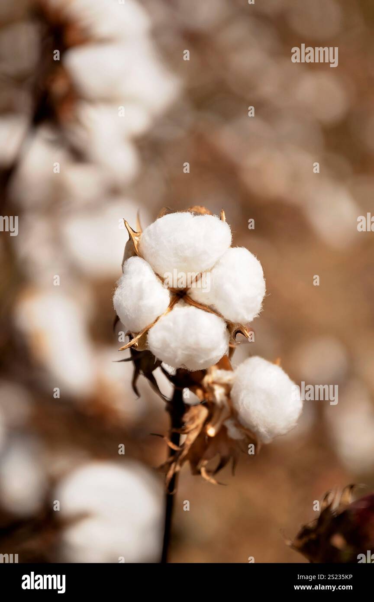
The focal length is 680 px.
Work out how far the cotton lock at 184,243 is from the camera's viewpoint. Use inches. 9.9 in.
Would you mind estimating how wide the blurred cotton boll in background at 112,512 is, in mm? 75 mm.
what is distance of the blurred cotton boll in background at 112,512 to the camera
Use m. 0.447 m.
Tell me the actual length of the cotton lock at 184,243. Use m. 0.034 m.
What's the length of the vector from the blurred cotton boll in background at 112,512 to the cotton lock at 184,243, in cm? 25.8 cm.
